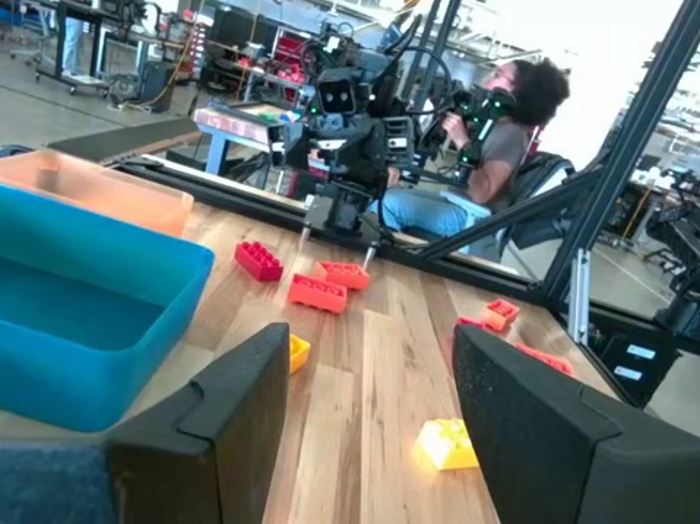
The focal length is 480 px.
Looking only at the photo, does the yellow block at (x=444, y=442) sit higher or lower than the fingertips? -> lower
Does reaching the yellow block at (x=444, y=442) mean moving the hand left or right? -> right
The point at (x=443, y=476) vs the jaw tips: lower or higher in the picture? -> lower
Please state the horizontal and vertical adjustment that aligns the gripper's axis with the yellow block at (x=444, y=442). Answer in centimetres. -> right by 7.1; down by 19.1
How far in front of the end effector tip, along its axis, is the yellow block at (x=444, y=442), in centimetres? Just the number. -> 19.2
